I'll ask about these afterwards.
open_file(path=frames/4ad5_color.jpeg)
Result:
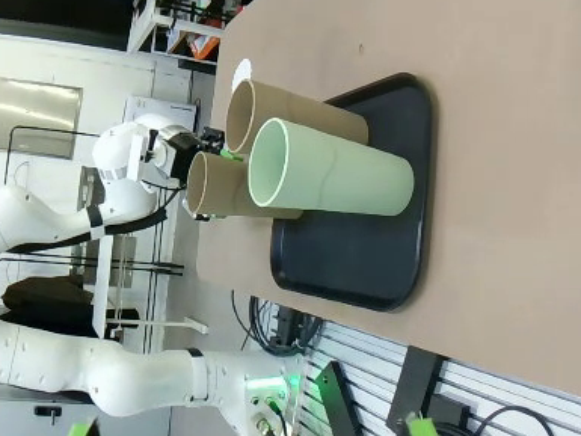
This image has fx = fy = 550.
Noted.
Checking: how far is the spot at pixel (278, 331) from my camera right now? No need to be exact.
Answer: 3 ft.
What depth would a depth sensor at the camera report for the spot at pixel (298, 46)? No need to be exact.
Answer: 3 ft.
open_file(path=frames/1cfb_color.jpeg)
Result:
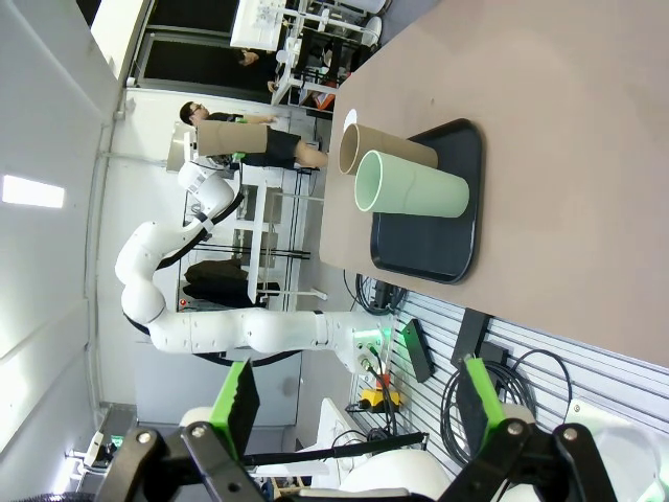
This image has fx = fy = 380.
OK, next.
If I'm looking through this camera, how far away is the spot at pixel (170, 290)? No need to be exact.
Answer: 14 ft.
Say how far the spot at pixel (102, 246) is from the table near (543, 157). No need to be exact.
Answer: 15 ft.
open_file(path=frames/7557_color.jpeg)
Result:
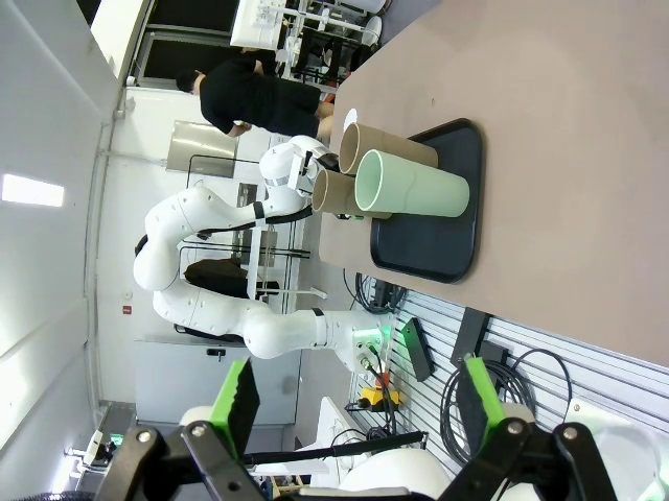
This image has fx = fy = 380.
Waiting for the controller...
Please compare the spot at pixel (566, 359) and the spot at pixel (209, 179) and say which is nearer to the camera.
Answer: The spot at pixel (566, 359).
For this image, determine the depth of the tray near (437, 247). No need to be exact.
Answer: 2 ft.
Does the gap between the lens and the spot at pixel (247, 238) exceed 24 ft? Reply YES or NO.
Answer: NO.
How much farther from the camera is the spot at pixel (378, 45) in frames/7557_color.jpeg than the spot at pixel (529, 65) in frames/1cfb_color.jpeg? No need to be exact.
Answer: 8 ft.
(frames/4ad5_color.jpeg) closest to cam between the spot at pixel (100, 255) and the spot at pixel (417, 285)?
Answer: The spot at pixel (417, 285).
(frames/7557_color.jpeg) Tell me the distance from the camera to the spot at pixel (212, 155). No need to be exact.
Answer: 14 ft.
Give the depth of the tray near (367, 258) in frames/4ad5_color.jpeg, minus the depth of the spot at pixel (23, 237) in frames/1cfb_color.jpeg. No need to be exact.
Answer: -5 ft.
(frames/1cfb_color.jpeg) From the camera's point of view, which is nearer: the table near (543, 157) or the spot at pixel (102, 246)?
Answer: The table near (543, 157).
